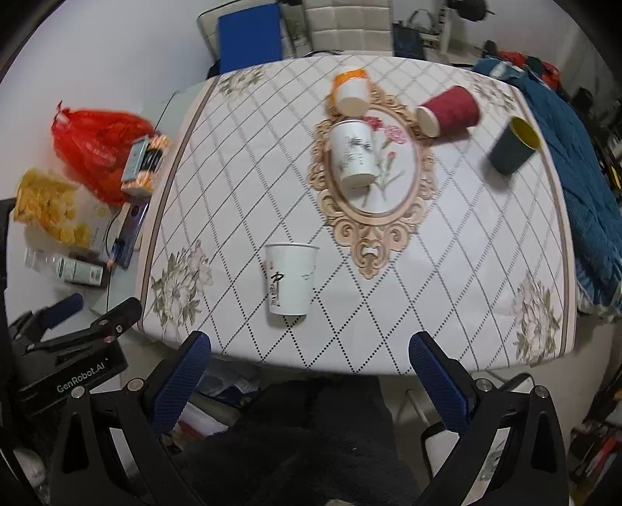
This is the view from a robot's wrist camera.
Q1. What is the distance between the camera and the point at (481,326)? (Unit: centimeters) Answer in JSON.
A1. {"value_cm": 29.4}

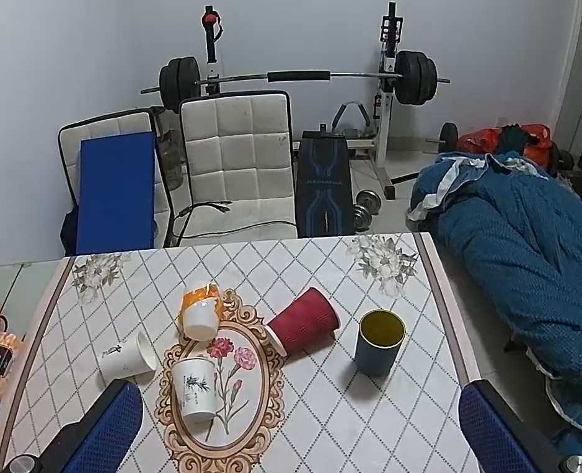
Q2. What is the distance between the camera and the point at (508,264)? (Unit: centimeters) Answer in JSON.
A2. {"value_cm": 132.7}

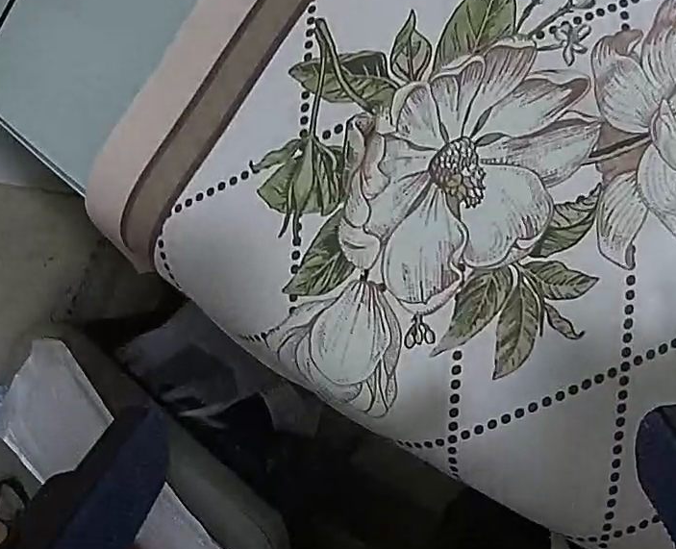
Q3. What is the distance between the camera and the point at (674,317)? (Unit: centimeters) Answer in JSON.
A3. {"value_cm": 17.9}

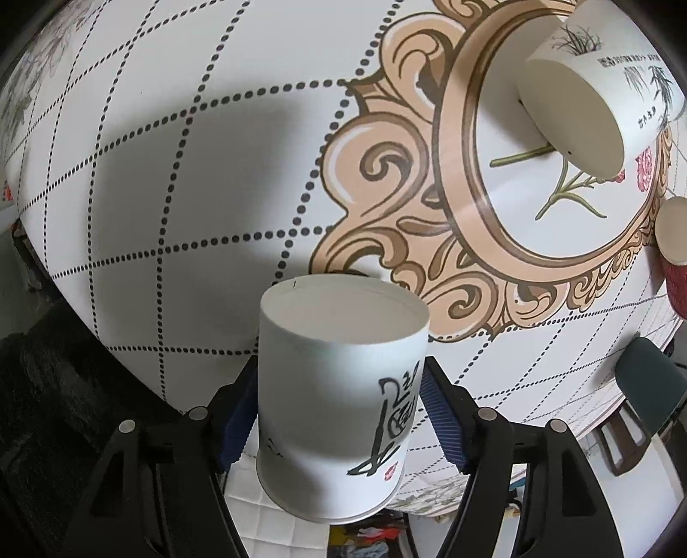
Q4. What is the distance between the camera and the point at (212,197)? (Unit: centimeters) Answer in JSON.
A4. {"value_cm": 10.4}

